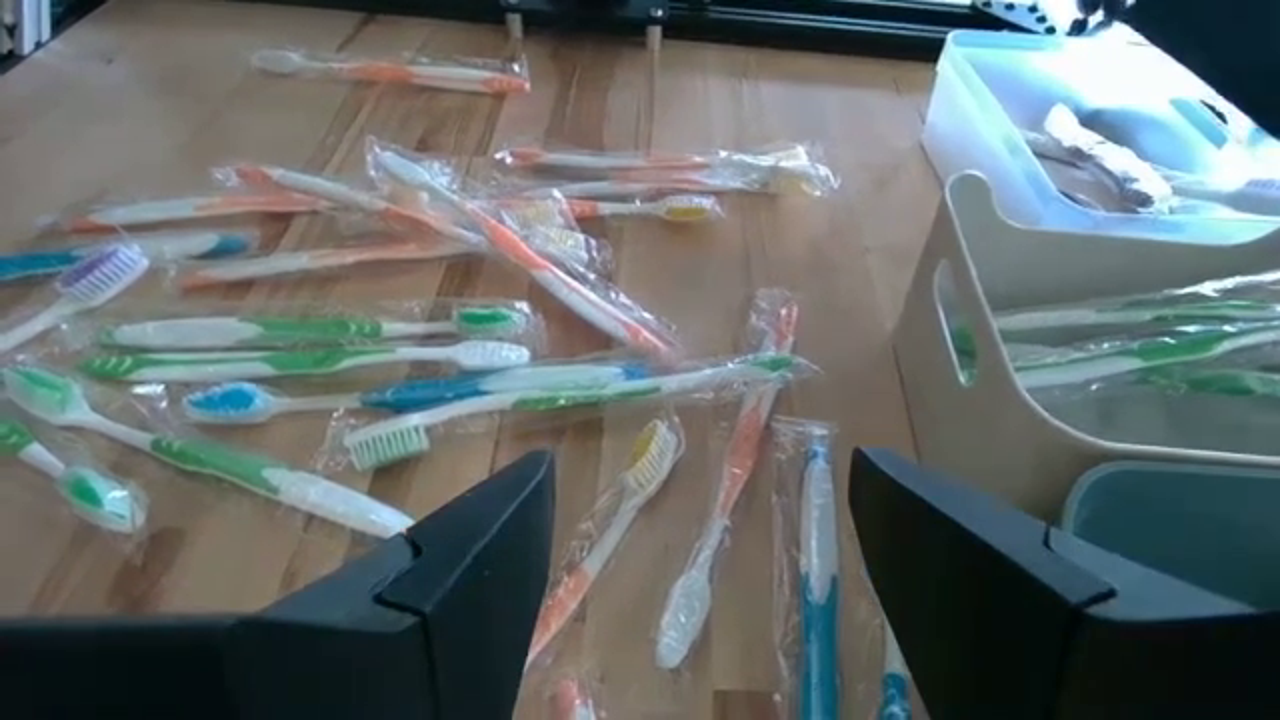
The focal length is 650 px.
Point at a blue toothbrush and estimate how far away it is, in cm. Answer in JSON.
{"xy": [233, 403], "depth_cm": 25.0}
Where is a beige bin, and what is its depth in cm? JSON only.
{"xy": [997, 267], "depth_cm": 30.2}
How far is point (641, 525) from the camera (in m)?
0.243
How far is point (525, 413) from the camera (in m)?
0.270
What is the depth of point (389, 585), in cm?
6.2
